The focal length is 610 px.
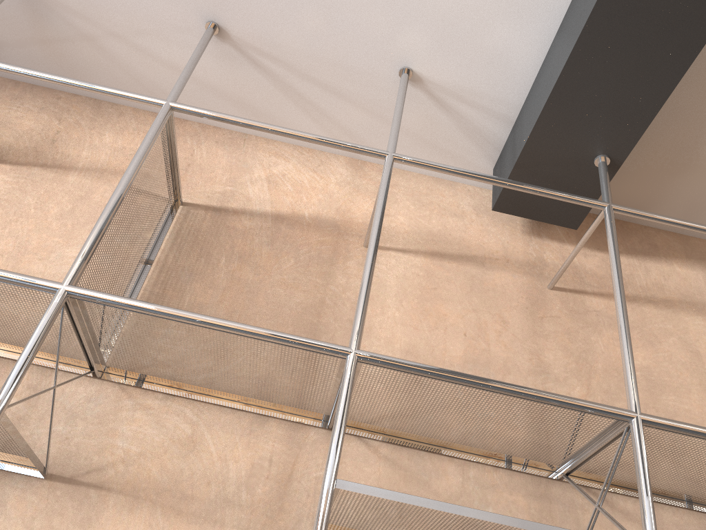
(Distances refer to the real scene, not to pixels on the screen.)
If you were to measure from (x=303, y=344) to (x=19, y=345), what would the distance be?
2.53 ft

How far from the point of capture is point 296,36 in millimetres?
1715

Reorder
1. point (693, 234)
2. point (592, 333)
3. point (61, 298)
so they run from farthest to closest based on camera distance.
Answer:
point (693, 234), point (592, 333), point (61, 298)

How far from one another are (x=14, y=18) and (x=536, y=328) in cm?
178

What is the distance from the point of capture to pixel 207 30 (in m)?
1.71

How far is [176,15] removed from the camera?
1.72 m

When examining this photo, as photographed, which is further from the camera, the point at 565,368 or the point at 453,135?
the point at 453,135

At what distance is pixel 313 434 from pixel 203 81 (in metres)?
1.12

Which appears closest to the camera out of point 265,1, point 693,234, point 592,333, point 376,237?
point 376,237

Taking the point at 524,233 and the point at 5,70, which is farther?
the point at 524,233

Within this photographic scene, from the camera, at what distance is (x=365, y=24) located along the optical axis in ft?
5.42

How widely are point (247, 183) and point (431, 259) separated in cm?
61

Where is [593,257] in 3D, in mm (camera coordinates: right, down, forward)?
(762, -21, 1933)

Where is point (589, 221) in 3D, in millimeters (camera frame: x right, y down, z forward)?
(783, -141, 2027)

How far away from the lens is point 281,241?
1.78 meters

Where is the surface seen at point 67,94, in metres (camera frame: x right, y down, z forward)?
(-0.94, -0.56, 2.01)

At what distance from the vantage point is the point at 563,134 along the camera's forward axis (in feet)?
5.26

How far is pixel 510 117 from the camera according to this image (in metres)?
1.81

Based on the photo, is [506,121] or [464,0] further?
[506,121]

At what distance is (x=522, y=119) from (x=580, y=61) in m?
0.31

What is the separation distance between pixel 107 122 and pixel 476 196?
122 centimetres

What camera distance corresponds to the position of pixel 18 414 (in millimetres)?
1373

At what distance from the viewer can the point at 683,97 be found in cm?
167
